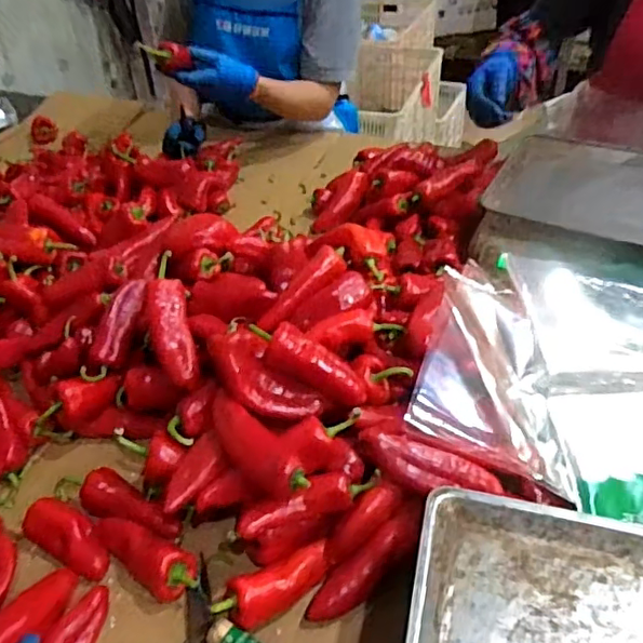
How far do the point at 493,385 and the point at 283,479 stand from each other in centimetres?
24.3

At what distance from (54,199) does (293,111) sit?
0.48 m

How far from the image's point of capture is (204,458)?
23.74 inches

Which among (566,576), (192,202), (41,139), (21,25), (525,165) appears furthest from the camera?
(21,25)

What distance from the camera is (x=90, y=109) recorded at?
1.45m

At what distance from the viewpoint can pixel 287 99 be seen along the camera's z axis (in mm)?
1164

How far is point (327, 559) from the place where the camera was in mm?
598

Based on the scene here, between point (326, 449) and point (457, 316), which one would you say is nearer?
point (326, 449)

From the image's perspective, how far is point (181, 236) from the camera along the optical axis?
0.78 meters

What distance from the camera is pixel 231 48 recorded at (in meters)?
1.19

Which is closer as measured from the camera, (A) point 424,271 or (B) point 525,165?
(A) point 424,271

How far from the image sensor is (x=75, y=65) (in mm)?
2183

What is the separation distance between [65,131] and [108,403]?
36.52 inches

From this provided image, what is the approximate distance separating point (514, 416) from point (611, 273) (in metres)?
0.27

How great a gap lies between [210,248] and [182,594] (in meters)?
0.40

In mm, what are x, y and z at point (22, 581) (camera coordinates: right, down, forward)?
(-308, 267, 623)

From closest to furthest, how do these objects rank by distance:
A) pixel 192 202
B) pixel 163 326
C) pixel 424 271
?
pixel 163 326 → pixel 424 271 → pixel 192 202

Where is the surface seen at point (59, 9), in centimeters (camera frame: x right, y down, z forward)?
(-91.1, -108.5, 207.2)

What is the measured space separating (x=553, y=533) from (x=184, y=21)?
1207 mm

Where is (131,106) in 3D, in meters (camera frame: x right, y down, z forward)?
(-0.486, -0.547, 1.532)

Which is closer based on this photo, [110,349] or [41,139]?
[110,349]

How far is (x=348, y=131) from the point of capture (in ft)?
4.50

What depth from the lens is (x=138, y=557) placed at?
24.08 inches
